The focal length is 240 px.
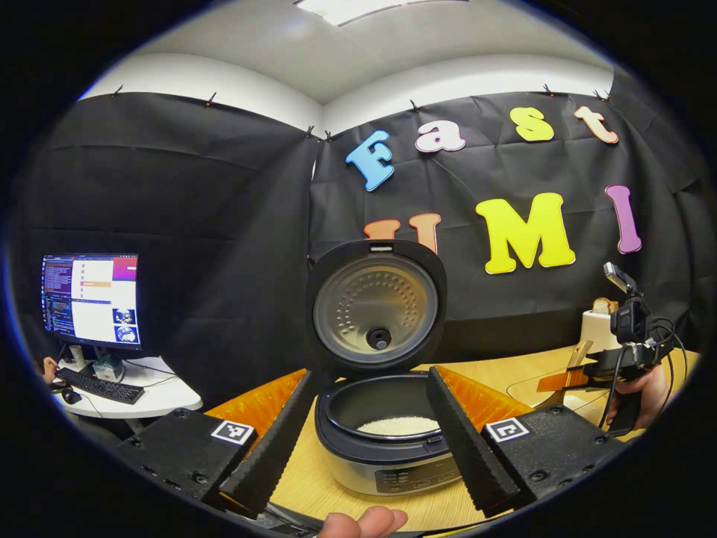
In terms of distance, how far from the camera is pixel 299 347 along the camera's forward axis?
942mm

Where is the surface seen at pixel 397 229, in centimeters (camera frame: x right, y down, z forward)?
(15.0, -17.2, 89.7)

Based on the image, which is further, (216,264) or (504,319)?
(216,264)

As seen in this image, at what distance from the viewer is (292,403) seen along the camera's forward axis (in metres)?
0.103

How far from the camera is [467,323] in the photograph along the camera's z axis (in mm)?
716

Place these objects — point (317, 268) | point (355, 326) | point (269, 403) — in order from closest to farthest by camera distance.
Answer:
point (269, 403) → point (317, 268) → point (355, 326)

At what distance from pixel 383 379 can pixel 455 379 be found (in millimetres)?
240

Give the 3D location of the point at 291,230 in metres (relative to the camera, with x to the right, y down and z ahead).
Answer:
(-0.290, -0.188, 0.988)

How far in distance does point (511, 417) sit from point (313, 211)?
108.9cm

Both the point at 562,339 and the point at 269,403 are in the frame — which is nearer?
the point at 269,403

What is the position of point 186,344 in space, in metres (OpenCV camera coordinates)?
(-0.597, 0.290, 0.621)

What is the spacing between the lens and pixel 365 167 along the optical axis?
0.982 metres

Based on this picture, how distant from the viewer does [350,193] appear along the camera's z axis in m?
1.018

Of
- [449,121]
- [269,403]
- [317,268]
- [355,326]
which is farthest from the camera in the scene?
[449,121]

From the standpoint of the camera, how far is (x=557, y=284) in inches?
22.33

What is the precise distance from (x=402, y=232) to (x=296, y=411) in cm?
84.4

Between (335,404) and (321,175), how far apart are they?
1.098 metres

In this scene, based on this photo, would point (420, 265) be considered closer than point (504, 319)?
Yes

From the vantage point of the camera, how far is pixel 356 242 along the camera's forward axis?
0.300 metres

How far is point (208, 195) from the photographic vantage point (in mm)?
716

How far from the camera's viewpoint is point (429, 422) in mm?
292

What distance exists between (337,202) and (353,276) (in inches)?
31.19

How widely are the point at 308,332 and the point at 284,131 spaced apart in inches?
44.62
